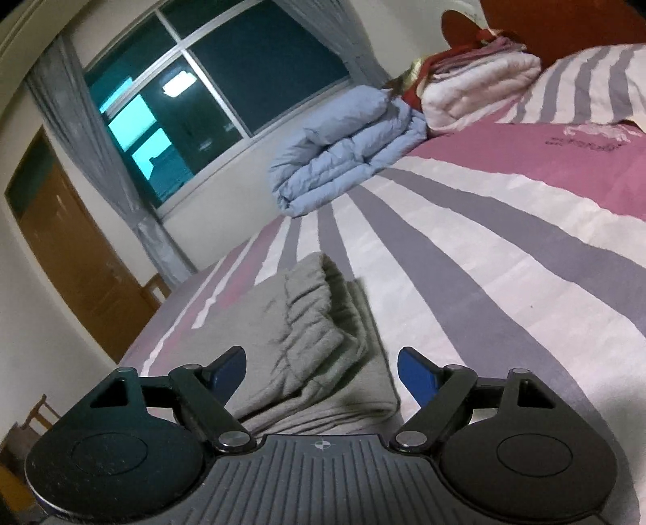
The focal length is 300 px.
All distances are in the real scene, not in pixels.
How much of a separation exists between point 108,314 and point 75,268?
1.512 ft

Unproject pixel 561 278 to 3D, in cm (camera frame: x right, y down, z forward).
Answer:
(18.3, -0.3, 18.1)

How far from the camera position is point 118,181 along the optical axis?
1539 millimetres

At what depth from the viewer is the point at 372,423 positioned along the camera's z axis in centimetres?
19.0

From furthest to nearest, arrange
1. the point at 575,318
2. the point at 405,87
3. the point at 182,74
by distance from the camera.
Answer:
the point at 182,74
the point at 405,87
the point at 575,318

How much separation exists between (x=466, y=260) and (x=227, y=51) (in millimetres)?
2055

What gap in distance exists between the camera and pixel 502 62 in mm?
665

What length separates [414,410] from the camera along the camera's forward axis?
7.08 inches

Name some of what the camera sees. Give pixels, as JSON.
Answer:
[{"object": "bunched waistband", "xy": [319, 323]}]

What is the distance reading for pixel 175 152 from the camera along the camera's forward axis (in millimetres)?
1692

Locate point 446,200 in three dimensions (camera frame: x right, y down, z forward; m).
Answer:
(0.185, -0.124, 0.423)

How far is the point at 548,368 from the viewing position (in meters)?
0.140

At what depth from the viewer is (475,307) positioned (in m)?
0.222

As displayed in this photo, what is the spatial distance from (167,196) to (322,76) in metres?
1.286

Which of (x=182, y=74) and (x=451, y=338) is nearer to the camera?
(x=451, y=338)

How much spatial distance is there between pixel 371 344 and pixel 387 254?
167 mm

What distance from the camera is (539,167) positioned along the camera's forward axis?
330 mm

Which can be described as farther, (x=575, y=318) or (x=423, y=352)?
(x=423, y=352)
